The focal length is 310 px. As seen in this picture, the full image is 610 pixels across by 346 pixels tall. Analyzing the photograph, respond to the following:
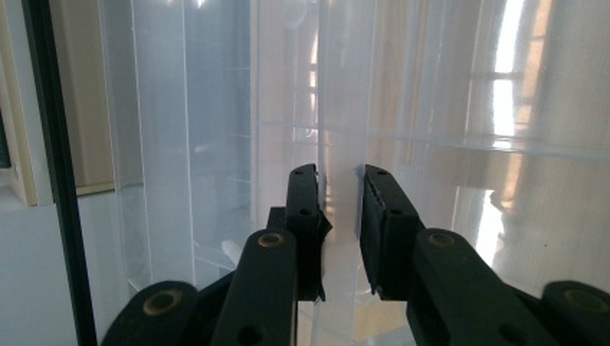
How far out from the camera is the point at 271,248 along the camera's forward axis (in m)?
0.069

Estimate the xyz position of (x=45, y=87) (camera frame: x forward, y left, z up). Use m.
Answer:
(0.716, 0.600, 0.196)

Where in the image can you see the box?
[338, 144]

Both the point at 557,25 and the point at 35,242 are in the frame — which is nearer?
the point at 557,25

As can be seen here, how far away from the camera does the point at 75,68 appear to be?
1.025 meters

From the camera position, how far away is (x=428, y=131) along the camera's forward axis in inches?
9.64

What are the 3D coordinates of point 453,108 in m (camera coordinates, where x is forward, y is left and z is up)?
(0.233, -0.113, 0.047)

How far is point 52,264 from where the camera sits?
3.324 ft

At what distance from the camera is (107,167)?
1124 millimetres

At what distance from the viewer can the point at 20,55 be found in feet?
2.949

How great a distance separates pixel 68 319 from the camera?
1.072 m

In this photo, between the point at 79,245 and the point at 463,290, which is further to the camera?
the point at 79,245

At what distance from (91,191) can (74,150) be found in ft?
0.486

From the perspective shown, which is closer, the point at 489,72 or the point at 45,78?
the point at 489,72

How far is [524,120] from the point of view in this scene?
20.8 cm

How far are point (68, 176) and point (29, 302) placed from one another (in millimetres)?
542

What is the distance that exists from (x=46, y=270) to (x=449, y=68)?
1285 millimetres

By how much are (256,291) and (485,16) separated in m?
0.241
